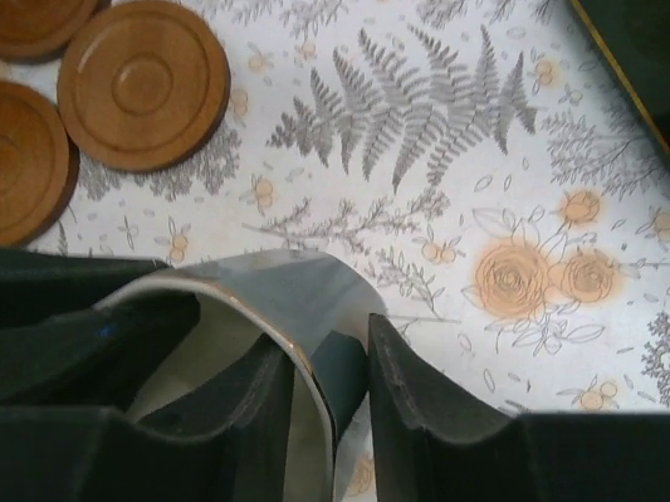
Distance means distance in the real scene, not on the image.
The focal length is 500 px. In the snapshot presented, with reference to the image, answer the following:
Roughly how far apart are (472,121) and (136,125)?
0.662 ft

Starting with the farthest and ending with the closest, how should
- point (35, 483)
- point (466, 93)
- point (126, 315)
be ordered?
point (466, 93) → point (126, 315) → point (35, 483)

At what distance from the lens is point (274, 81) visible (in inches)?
11.99

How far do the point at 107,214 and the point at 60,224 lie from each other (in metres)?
0.032

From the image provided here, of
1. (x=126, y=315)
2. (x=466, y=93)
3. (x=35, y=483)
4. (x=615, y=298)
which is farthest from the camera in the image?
(x=466, y=93)

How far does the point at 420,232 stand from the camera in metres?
0.285

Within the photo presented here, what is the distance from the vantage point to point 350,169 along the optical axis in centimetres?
29.3

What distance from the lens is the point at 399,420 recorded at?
74 millimetres

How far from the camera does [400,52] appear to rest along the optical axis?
0.297 m

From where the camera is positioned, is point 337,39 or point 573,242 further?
point 337,39

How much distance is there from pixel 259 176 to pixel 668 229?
0.764 ft

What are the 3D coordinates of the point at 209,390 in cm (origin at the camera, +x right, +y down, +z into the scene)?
(-2.3, 2.5, 8.8)

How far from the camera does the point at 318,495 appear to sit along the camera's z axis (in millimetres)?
134

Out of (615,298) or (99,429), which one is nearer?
(99,429)

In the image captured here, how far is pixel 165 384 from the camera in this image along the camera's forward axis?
0.540 ft

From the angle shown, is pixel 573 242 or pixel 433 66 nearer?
pixel 573 242

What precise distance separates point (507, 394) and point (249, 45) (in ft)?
0.843

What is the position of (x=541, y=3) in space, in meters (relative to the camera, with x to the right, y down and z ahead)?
(0.121, -0.145, 0.290)

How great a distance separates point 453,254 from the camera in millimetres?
281

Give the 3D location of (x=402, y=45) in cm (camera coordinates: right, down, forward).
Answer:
(4.1, -12.2, 29.7)

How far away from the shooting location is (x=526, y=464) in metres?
0.034

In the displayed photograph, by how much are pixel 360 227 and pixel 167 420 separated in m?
0.223

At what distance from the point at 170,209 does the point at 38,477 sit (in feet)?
0.943
